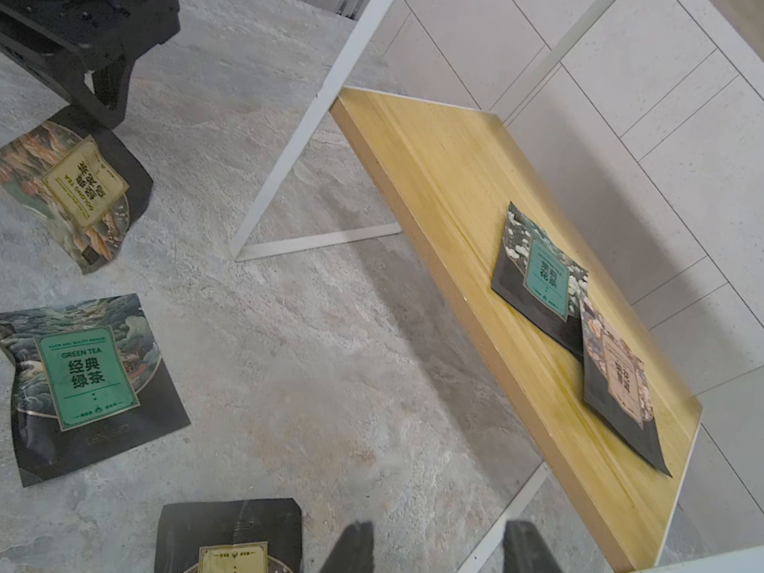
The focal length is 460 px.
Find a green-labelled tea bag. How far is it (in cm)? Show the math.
Position in the image: (86, 377)
Edge pixels: (64, 307), (107, 457)
Apparent size = √((107 − 64)² + (457 − 307)²) = 156 px
Real size ≈ 8.7 cm
Distance = focal length × real size / apparent size = 460 × 8.7 / 156 = 25.7 cm
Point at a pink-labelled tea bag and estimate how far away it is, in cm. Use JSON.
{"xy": [621, 377], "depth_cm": 28.3}
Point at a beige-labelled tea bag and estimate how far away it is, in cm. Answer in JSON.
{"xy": [71, 187], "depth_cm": 26.9}
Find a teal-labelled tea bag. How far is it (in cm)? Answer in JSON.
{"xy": [542, 279], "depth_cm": 29.2}
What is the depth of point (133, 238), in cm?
32.2
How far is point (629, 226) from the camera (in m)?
0.599
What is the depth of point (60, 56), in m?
0.235
